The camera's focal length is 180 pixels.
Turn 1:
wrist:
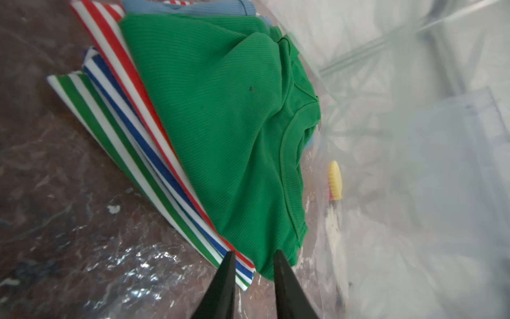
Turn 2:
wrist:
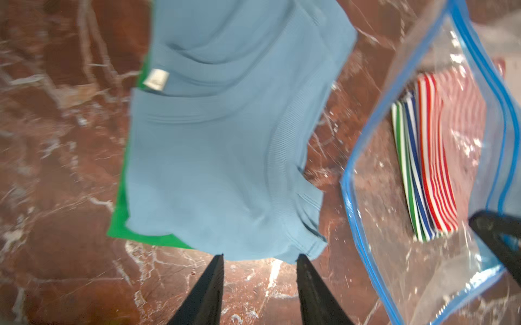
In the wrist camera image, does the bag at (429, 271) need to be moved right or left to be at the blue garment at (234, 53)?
left
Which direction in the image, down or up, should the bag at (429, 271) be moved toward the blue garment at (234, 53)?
up
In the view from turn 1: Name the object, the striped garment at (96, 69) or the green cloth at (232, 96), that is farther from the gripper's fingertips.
striped garment
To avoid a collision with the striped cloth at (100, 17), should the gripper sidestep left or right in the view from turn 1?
right
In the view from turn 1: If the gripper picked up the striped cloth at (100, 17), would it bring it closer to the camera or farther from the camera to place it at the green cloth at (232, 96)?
farther
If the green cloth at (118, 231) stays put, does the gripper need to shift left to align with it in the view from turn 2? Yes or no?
Yes
